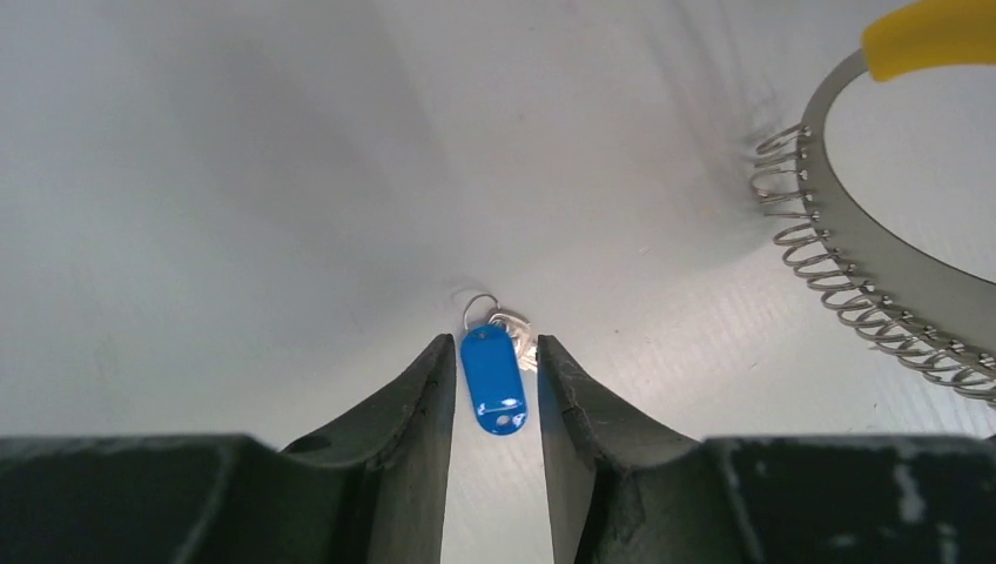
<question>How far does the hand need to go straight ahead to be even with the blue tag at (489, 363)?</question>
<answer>about 2.5 centimetres</answer>
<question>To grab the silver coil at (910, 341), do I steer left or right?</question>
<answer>right</answer>
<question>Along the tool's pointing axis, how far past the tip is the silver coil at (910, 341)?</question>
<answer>about 3.8 centimetres</answer>
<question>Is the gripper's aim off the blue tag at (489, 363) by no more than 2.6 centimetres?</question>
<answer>no</answer>
